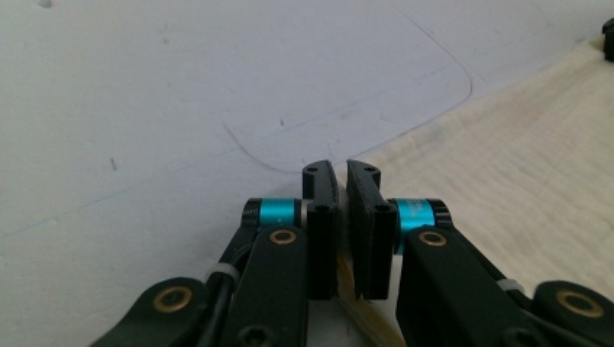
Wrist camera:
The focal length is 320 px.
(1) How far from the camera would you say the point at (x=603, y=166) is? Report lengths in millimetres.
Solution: 162
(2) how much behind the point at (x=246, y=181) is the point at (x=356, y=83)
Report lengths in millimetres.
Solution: 43
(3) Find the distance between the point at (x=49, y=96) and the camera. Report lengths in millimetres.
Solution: 123
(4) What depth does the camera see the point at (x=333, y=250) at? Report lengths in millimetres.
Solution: 78
